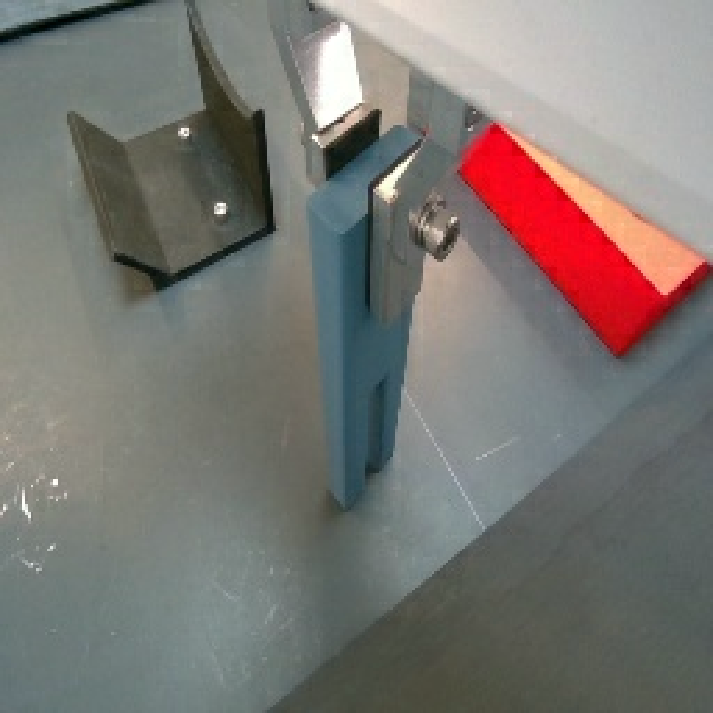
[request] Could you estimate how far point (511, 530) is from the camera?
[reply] About 223 mm
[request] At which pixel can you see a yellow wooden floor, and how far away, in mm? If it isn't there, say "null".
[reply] null
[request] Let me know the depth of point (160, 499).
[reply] About 235 mm
